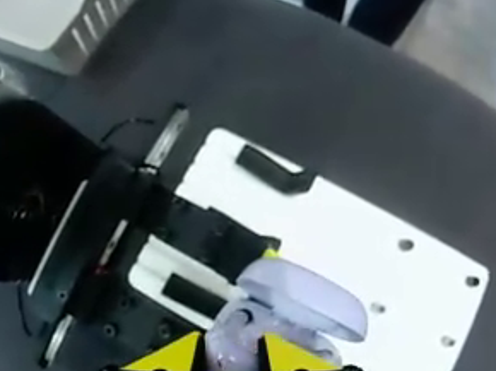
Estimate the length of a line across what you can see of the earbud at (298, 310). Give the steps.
Physical size ≈ 4.8 cm
Endpoints: (211, 325), (358, 300)
Apparent size = √((358 - 211)² + (325 - 300)²) = 149 px
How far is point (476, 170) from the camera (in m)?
0.310
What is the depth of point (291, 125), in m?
0.321
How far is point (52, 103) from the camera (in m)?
0.332
